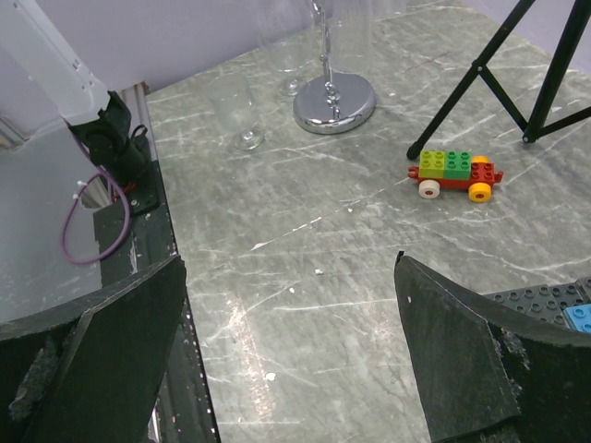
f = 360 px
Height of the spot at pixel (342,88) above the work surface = 2.1 centimeters.
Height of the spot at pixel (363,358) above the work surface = 0.0 centimeters.
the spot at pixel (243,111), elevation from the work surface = 5.4 centimeters.
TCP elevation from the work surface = 29.7 centimeters.
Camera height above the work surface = 42.7 centimeters.
